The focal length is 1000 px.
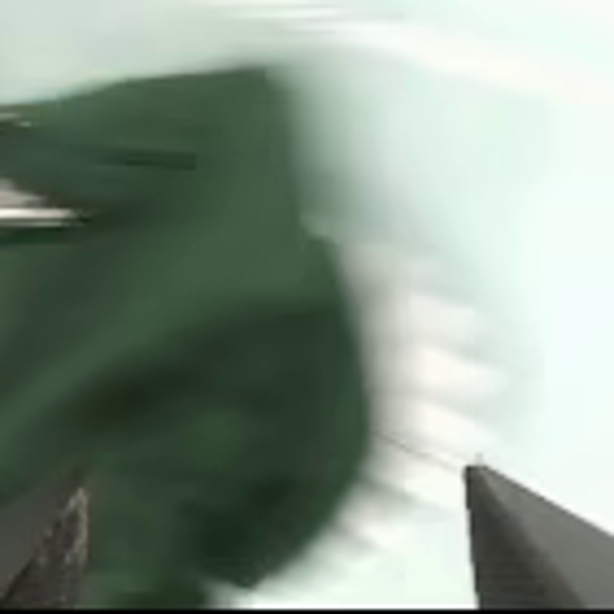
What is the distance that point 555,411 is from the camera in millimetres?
300

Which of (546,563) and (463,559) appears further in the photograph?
(463,559)

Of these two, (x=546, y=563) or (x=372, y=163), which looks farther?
(x=372, y=163)

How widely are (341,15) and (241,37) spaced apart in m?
0.034

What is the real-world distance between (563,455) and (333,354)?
75 mm

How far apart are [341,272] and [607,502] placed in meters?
0.105

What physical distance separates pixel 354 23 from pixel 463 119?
1.71 inches

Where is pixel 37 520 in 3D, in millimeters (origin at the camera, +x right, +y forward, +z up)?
(-44, 162, -35)

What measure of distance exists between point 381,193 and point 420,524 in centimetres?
10.8

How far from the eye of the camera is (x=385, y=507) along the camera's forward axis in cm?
32.9

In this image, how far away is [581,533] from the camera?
16.1cm

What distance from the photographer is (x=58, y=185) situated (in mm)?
311

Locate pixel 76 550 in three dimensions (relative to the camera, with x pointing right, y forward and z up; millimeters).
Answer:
(-42, 181, -44)

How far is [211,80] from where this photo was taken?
306mm

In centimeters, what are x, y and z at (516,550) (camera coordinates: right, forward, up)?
(3.5, 16.9, -4.1)

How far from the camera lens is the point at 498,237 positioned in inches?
11.61

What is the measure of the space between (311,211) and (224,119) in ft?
0.126

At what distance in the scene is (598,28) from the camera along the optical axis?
0.270 metres

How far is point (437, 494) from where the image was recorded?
1.052 ft

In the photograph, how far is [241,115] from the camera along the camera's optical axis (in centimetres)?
30.3

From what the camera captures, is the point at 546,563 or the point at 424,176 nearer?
the point at 546,563
